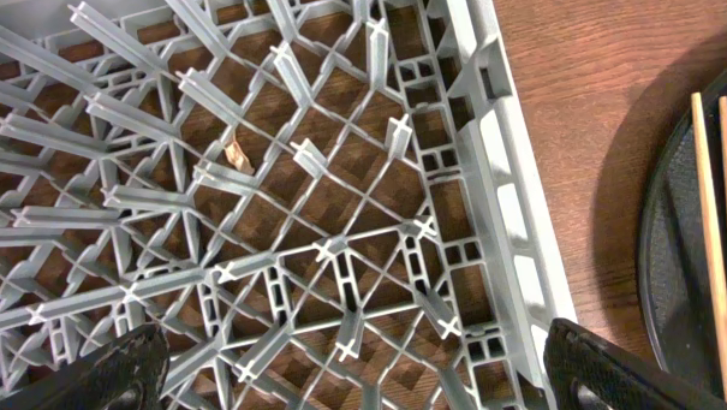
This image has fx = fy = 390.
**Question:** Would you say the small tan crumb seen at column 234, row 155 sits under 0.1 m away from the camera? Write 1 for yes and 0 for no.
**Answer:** 0

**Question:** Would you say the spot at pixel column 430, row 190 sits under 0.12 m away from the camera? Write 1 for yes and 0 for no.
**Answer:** 0

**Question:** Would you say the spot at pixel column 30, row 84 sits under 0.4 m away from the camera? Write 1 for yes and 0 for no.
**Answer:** 1

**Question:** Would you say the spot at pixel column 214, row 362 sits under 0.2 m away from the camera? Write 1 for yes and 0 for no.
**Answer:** 0

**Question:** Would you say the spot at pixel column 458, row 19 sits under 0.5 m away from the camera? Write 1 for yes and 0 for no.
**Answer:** 1

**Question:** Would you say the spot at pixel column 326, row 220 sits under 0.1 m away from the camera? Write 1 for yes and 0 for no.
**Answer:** 0

